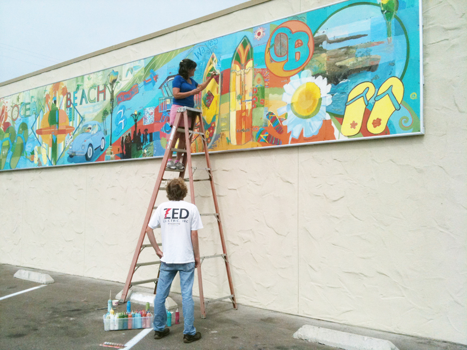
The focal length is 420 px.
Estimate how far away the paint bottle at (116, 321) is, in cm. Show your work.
Edges: (116, 314), (116, 329)
True size ≈ 17.1 cm
Size in pixels = 329 - 314 = 15 px
Depth = focal length × true size / size in pixels = 420 × 17.1 / 15 = 478.8 cm
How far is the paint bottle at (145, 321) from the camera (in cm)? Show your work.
Edges: (145, 316), (145, 328)
True size ≈ 13.1 cm
Size in pixels = 328 - 316 = 12 px
Depth = focal length × true size / size in pixels = 420 × 13.1 / 12 = 458.5 cm
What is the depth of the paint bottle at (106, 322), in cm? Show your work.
Edges: (106, 314), (106, 331)
True size ≈ 18.1 cm
Size in pixels = 331 - 314 = 17 px
Depth = focal length × true size / size in pixels = 420 × 18.1 / 17 = 447.2 cm
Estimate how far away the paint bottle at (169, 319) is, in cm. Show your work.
Edges: (168, 310), (168, 326)
True size ≈ 17.7 cm
Size in pixels = 326 - 310 = 16 px
Depth = focal length × true size / size in pixels = 420 × 17.7 / 16 = 464.6 cm
